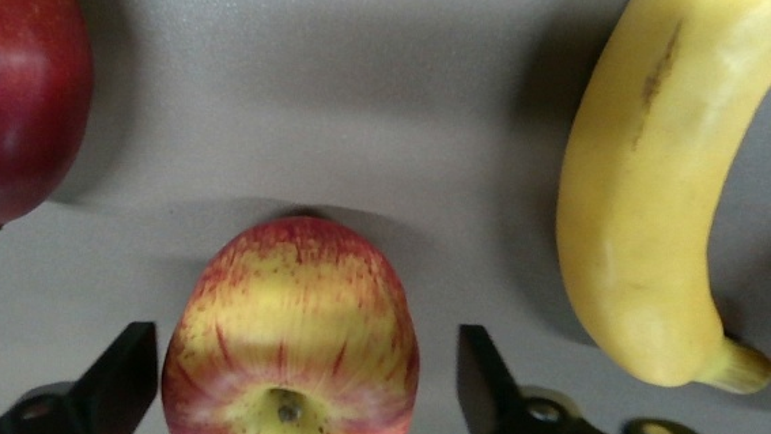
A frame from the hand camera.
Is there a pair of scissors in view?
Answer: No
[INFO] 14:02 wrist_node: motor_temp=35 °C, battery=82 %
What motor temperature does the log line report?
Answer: 35 °C
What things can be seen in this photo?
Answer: Red-and-yellow apple, dark red fruit, banana, black gripper fingers, grey surface
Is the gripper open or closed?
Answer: The gripper is open.
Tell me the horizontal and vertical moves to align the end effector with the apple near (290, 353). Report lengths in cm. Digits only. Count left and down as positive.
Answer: 0.1, -1.9
